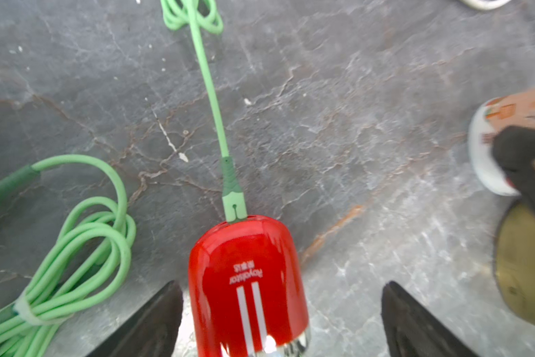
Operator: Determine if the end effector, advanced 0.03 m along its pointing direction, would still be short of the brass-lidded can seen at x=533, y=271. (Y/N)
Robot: Y
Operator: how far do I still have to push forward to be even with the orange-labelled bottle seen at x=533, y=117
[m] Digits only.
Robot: 0.077
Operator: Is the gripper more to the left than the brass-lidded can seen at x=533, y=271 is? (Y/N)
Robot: Y
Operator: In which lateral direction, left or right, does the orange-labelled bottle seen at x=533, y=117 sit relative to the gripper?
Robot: right
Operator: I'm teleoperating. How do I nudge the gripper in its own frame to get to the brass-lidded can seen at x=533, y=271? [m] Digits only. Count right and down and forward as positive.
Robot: [0.172, 0.048, 0.046]
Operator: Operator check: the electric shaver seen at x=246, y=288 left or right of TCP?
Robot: left
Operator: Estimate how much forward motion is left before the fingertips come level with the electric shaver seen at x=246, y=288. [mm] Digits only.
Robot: 6
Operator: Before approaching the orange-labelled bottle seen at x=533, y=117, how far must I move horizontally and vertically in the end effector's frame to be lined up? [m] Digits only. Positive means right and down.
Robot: [0.157, -0.045]
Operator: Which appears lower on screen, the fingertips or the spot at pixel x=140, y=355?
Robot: the spot at pixel x=140, y=355
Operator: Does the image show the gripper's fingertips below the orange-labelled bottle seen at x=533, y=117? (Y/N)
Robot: Y
